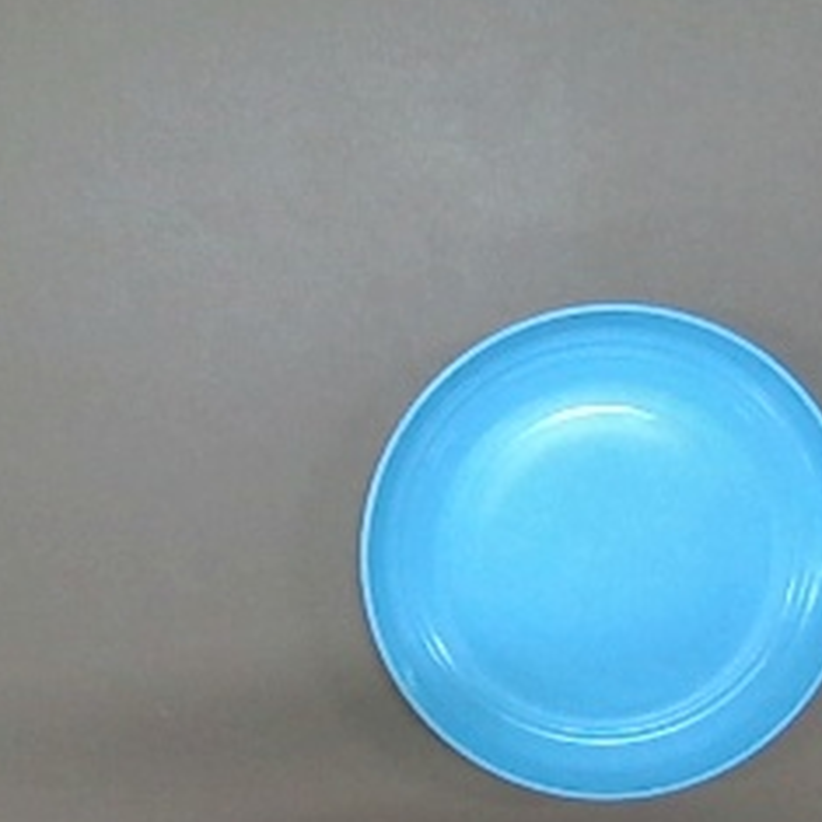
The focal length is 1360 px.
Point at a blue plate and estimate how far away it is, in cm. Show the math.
Pixel: (613, 536)
Opposite edges: (435, 729), (789, 375)
Apparent size = √((789 - 435)² + (729 - 375)²) = 501 px
Actual size ≈ 19.7 cm
Depth = focal length × actual size / apparent size = 1360 × 19.7 / 501 = 53.5 cm
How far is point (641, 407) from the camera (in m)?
0.544
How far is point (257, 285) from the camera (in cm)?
54.5
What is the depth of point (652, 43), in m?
0.530
